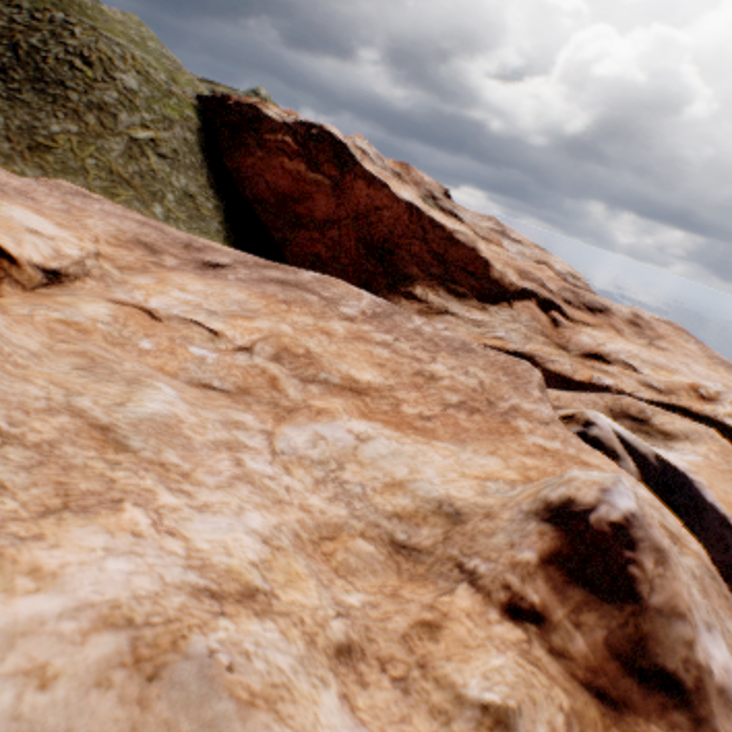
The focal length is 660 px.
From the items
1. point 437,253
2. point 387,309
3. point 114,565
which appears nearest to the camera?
point 114,565

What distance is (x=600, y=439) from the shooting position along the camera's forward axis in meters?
21.8

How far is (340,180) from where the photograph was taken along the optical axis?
4122 cm

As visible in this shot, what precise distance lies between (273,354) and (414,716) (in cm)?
1346

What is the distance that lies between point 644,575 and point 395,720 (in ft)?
20.9

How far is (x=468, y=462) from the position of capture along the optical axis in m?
19.3

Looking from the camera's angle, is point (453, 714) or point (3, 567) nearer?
point (3, 567)

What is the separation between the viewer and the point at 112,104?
1477 inches

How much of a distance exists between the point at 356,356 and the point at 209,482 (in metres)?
10.1

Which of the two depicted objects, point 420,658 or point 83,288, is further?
point 83,288

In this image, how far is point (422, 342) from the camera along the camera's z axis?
1014 inches

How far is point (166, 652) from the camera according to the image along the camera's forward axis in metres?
9.09

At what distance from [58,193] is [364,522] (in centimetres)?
2148

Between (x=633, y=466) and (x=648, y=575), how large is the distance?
853 cm

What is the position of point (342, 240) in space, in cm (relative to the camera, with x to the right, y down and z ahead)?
(-143, -780, 4018)

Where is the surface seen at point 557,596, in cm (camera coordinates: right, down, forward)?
(391, 464, 1384)

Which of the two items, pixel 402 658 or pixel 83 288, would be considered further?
pixel 83 288

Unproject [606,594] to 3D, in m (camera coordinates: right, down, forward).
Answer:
(4.91, 4.59, 13.79)

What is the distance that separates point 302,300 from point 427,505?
1253 centimetres

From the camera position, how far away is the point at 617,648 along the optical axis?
43.3ft

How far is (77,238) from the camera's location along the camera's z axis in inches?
954

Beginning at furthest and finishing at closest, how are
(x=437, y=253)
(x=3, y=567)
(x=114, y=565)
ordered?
(x=437, y=253)
(x=114, y=565)
(x=3, y=567)

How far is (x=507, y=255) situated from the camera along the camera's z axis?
57.3 metres
